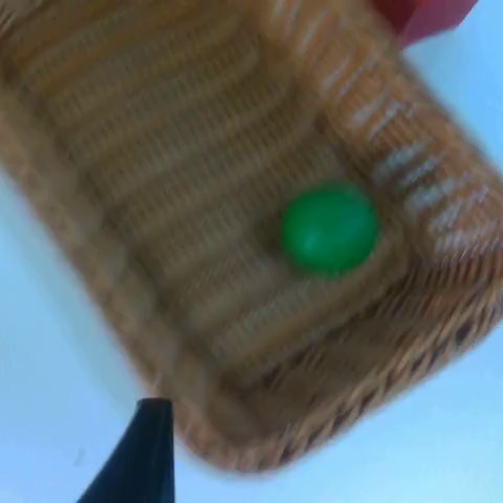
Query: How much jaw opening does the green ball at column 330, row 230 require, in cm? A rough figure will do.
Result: 5 cm
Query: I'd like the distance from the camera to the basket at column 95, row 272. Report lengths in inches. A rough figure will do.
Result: 11 in
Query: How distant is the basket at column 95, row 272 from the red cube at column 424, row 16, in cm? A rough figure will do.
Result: 22 cm
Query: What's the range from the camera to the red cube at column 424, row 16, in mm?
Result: 343 mm
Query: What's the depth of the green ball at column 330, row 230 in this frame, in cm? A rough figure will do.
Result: 33 cm
